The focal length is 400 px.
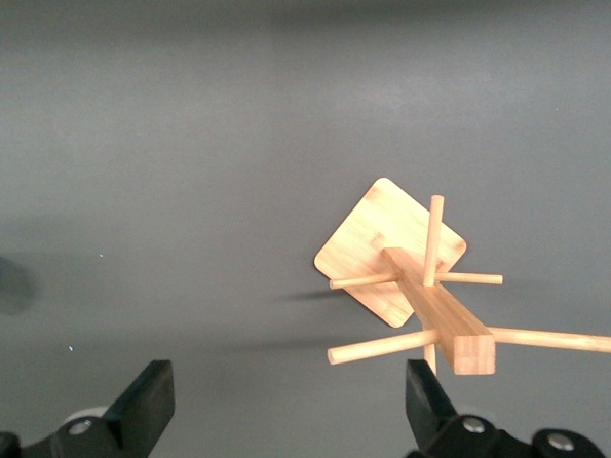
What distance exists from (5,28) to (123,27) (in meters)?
0.17

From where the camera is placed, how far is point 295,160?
0.57m

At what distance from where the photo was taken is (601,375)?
57.7 centimetres

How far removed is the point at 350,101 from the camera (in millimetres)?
556

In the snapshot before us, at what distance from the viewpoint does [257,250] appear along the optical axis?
58.3cm

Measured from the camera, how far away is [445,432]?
0.10 metres

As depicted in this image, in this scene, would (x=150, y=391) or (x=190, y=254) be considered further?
(x=190, y=254)

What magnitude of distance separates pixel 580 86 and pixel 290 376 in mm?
583

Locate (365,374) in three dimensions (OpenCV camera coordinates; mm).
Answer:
(90, 219, 594)

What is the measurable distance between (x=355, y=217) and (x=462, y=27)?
297 millimetres

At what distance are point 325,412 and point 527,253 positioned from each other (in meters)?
0.38

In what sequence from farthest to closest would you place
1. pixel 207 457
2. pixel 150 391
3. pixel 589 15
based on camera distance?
pixel 207 457, pixel 589 15, pixel 150 391

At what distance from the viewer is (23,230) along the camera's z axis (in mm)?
597

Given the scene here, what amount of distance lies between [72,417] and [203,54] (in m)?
0.59

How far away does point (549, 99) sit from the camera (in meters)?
0.54

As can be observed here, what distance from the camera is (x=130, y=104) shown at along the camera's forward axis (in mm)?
571

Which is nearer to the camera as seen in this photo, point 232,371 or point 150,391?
point 150,391

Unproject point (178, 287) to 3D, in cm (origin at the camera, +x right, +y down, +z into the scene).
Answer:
(-19.0, 8.7, 59.4)

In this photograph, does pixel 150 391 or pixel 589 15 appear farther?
pixel 589 15

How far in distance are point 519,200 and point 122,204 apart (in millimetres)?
573

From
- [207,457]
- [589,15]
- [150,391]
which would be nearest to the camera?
[150,391]

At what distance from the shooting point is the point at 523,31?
536 mm

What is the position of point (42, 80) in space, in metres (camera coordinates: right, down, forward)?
(-0.380, -0.214, 0.573)
